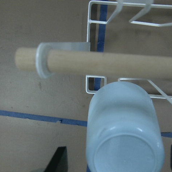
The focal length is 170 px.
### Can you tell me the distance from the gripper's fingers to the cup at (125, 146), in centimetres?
4.6 cm

